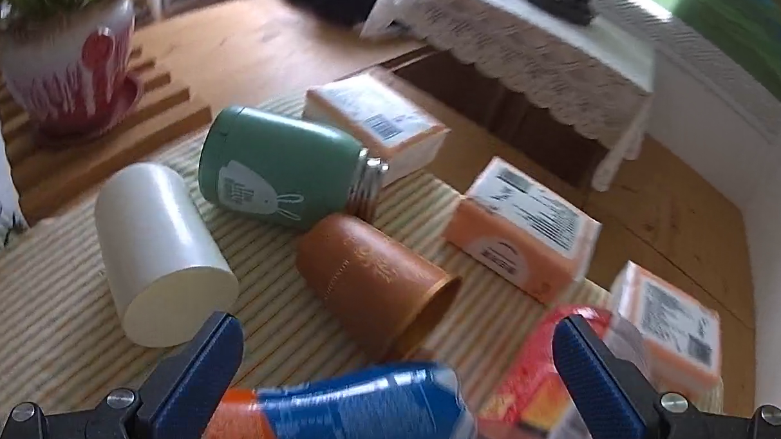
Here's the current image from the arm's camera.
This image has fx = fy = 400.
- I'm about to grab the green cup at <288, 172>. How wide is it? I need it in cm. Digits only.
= 7.2
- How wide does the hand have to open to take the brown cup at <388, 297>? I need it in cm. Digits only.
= 5.8
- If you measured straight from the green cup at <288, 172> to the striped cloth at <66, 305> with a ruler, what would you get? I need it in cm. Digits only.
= 19.2
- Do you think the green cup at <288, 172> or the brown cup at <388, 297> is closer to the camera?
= brown cup
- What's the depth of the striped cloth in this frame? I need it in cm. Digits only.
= 20.0
